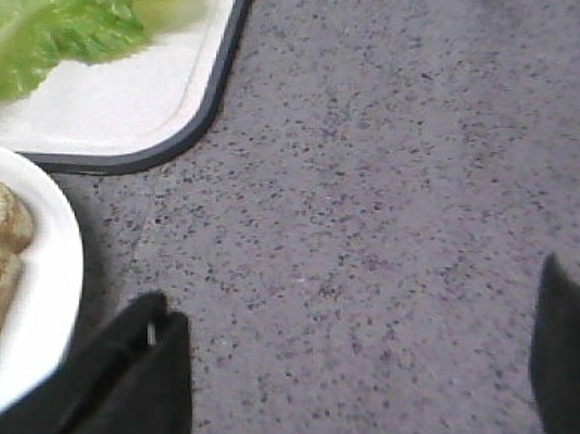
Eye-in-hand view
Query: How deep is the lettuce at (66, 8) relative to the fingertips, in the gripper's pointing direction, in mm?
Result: 298 mm.
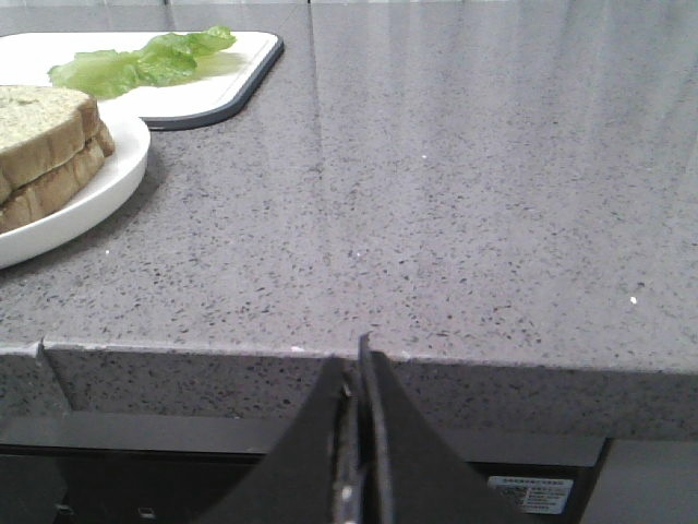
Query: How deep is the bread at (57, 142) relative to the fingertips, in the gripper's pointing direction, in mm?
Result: 171 mm.
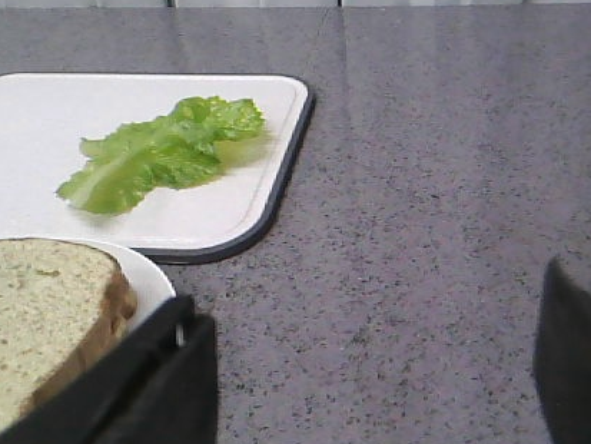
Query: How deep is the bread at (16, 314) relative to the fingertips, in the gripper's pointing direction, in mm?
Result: 192 mm.
